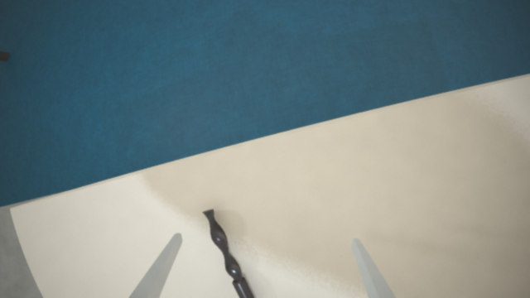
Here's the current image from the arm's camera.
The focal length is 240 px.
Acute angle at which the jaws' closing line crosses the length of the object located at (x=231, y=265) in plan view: 68 degrees
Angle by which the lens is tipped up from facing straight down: 9 degrees
